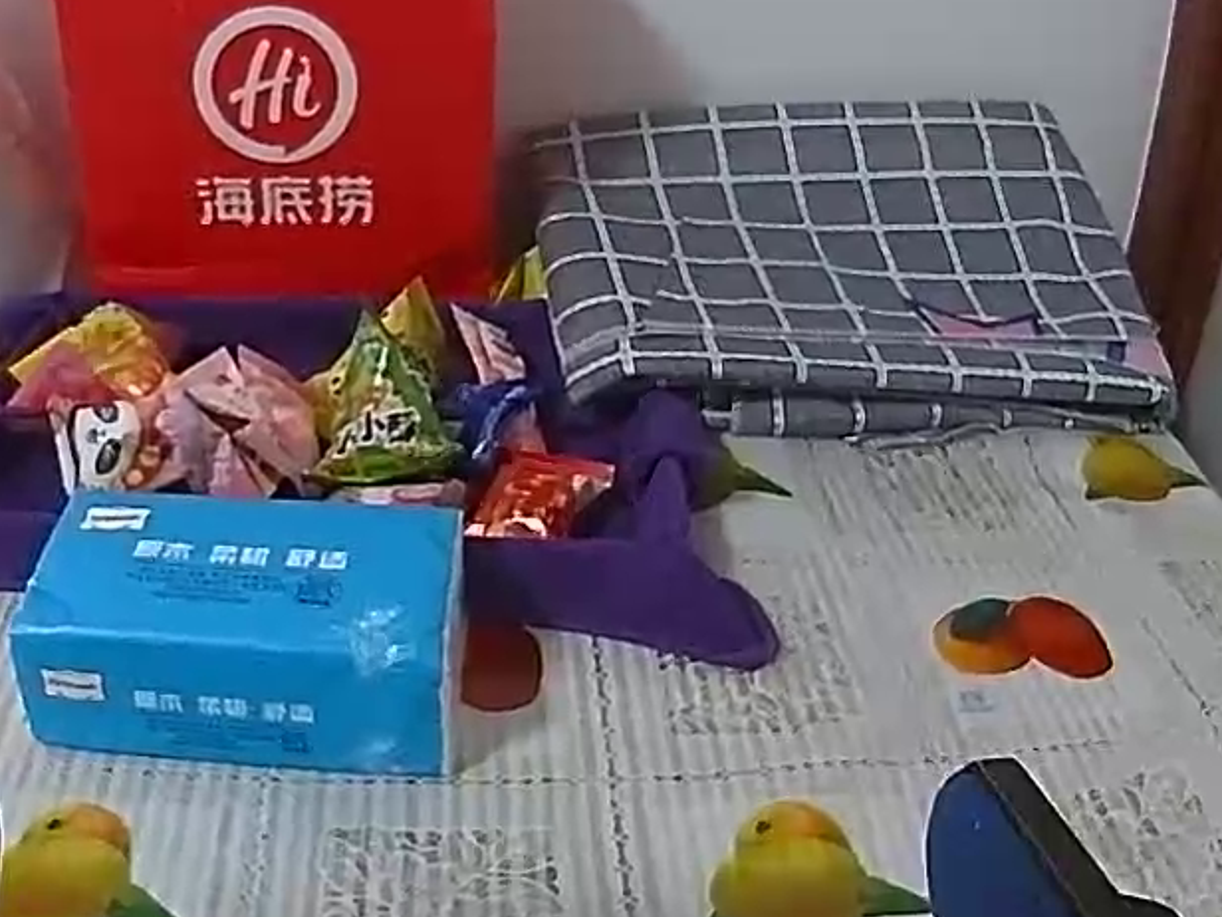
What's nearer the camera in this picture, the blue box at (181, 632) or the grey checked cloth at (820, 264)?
Closer: the blue box
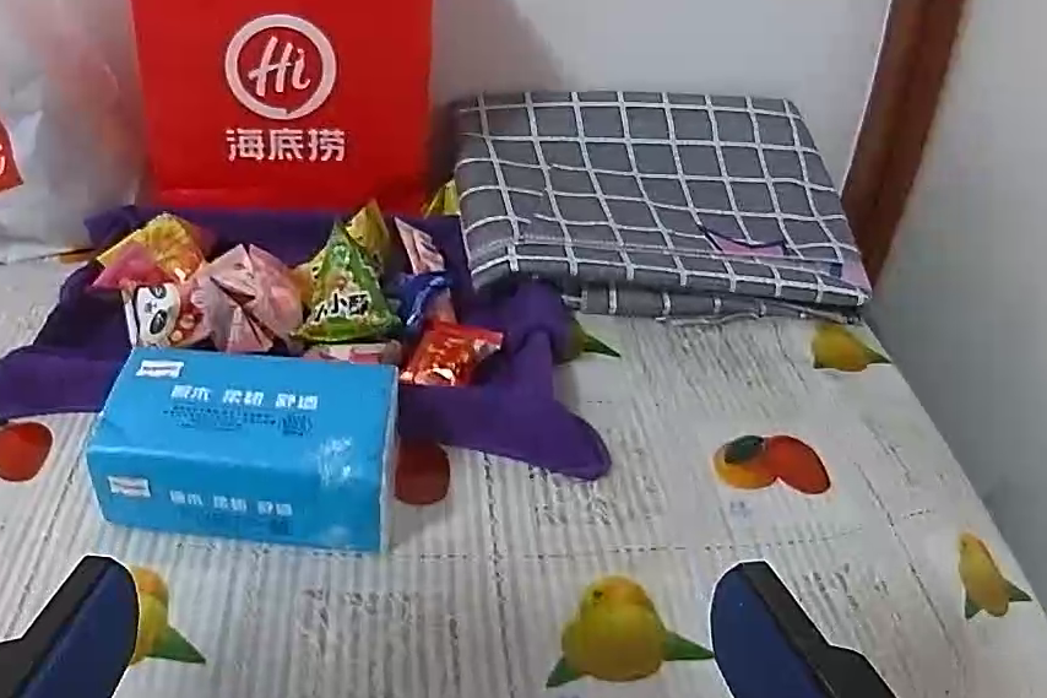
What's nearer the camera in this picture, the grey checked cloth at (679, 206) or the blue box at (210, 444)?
Closer: the blue box
